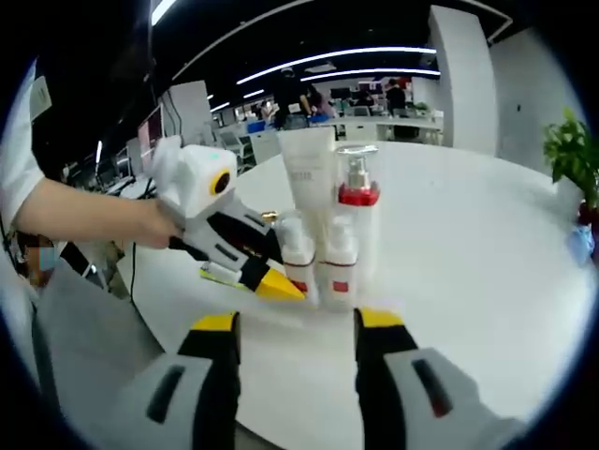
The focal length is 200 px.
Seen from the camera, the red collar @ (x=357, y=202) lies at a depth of 167 mm.
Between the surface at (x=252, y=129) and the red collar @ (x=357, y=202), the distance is 3280 mm.
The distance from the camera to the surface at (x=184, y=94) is 3258 mm.
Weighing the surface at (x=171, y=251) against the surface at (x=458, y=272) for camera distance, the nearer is the surface at (x=458, y=272).
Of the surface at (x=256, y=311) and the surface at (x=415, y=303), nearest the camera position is the surface at (x=415, y=303).
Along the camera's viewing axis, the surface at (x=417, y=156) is 658 mm out.
